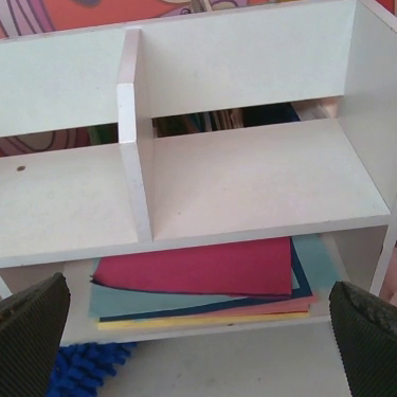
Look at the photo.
left/right distance from the fingertips to the bookshelf at pixel (268, 181)
(in cm) No need to be exact. Spell it out.
=> Right: six centimetres.
Still short of the bookshelf at pixel (268, 181) after the jaws advance 10 centimetres straight ahead? True or false?
=> True.
